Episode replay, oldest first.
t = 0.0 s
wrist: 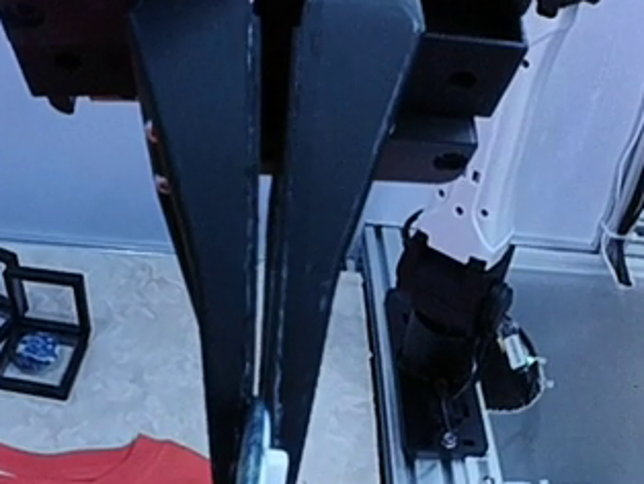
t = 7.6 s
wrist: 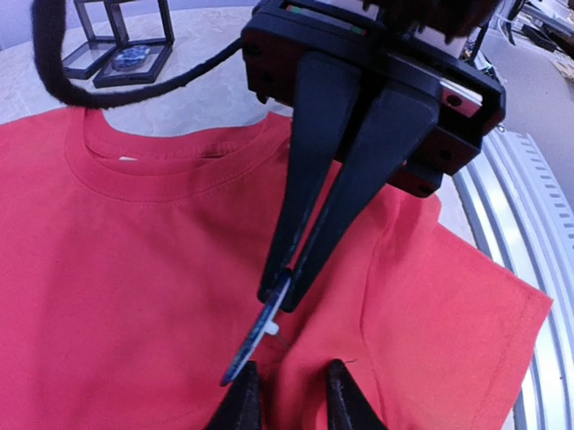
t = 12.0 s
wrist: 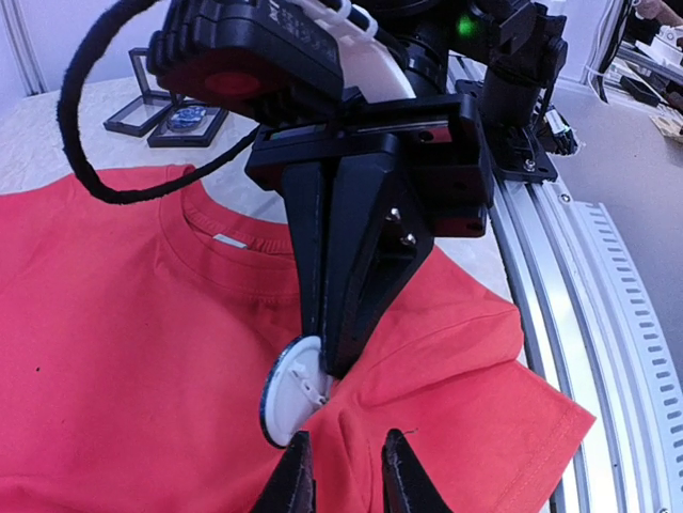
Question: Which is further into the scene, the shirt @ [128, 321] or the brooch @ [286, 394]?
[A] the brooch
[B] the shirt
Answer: B

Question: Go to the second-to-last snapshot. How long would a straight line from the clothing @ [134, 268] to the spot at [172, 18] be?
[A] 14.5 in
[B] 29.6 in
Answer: A

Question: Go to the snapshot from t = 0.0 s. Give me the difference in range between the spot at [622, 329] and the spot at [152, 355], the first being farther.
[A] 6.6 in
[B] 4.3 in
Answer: B

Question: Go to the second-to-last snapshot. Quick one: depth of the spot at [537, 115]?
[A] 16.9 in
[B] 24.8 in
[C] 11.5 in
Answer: C

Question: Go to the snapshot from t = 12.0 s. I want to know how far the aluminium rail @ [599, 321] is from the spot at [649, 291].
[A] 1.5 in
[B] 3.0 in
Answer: B

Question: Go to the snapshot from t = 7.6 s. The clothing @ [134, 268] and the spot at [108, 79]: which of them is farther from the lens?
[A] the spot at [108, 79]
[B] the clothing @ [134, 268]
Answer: A

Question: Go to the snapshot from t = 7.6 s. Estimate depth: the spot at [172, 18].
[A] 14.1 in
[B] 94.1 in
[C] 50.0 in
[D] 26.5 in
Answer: A

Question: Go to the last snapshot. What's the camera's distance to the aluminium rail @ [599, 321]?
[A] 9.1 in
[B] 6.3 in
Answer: A

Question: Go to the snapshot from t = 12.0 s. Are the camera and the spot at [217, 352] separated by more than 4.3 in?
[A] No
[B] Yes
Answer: B

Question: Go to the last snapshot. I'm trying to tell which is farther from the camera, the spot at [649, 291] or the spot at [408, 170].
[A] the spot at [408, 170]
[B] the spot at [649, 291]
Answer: B

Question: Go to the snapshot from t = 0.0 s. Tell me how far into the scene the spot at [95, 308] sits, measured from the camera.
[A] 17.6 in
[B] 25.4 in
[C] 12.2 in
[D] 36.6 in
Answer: B

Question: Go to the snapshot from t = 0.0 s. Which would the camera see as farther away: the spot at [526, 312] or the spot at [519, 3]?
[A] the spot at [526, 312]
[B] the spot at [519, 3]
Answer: A

